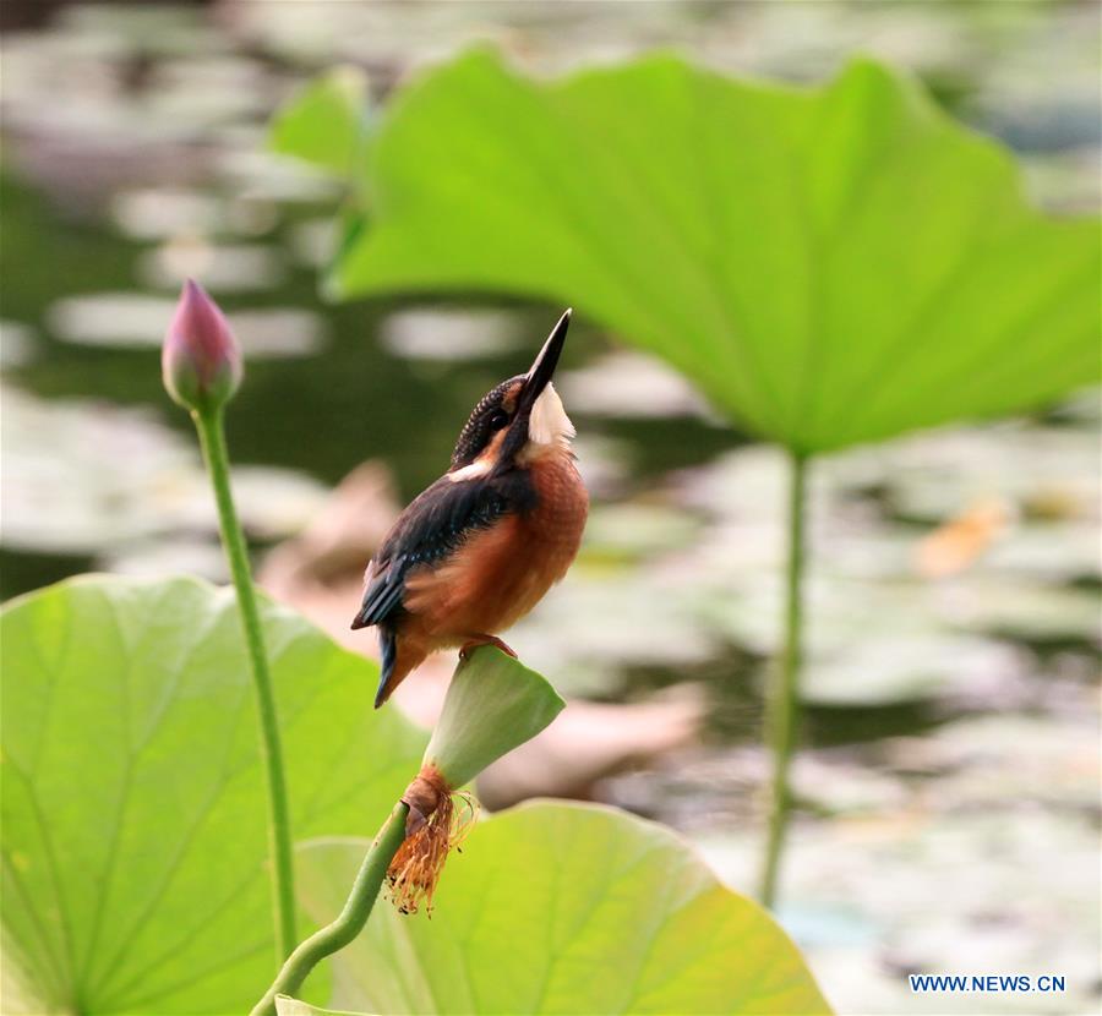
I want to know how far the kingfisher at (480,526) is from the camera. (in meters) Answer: 0.901 meters
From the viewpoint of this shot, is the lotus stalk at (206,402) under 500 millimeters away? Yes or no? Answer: no
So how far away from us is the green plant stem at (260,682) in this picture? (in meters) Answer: 1.011 meters
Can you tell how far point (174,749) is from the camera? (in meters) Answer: 1.247 meters
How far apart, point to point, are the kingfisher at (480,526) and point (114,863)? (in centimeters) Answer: 40.3 centimeters
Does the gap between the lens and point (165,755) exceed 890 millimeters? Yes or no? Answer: yes
